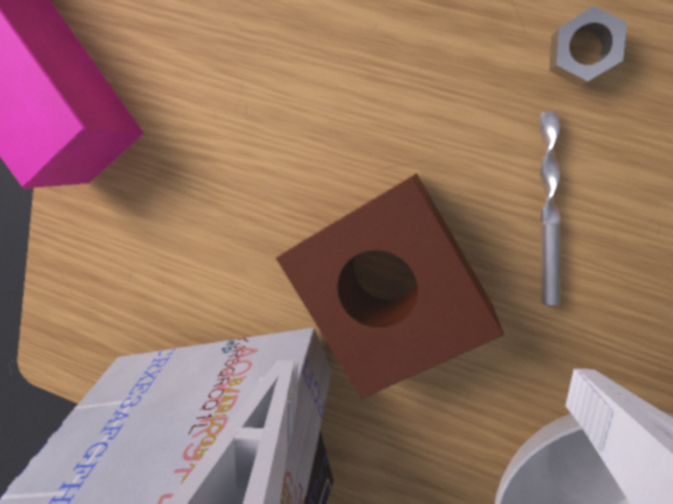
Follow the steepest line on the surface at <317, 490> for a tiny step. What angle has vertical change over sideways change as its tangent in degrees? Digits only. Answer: 90
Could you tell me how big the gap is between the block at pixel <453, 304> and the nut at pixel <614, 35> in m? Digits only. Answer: 0.074
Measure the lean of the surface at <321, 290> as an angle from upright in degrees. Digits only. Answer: 90
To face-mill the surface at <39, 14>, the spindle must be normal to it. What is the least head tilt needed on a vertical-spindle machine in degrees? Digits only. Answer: 90
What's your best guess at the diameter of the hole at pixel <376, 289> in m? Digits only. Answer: 0.036
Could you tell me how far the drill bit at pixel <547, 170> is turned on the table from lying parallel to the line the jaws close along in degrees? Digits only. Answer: 82
